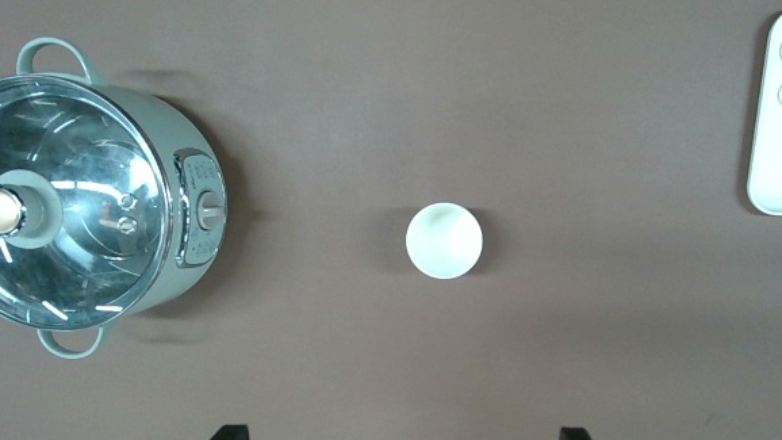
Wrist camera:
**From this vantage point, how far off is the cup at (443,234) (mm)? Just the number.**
533

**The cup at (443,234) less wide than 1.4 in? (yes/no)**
no

